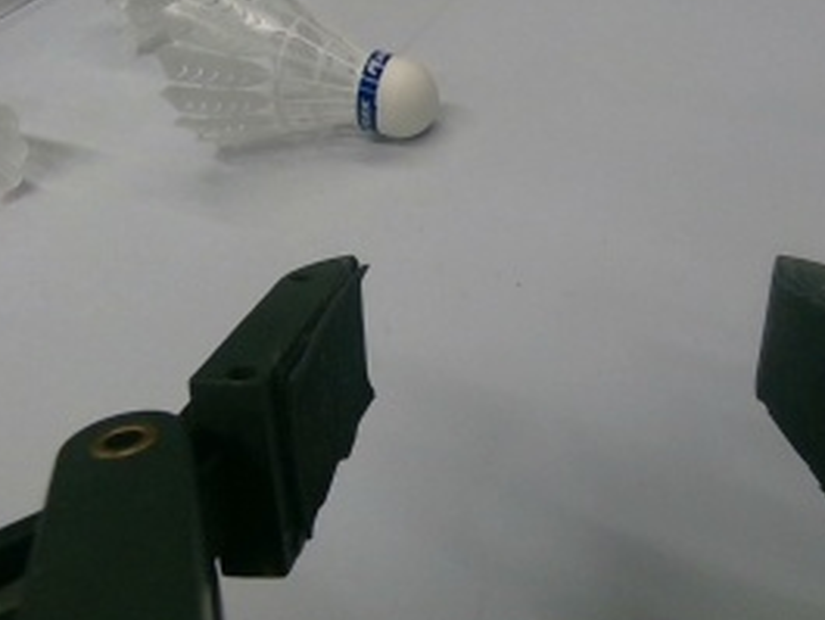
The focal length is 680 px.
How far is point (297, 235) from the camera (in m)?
0.205
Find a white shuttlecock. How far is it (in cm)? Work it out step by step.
Pixel: (275, 79)
Endpoints: (257, 142), (320, 24)
Span in pixels = √((320 − 257)² + (142 − 24)²) = 134 px
Physical span ≈ 4.4 cm
Distance = focal length × physical span / span in pixels = 680 × 4.4 / 134 = 22.3 cm
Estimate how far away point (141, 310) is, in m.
0.192
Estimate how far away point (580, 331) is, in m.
0.166
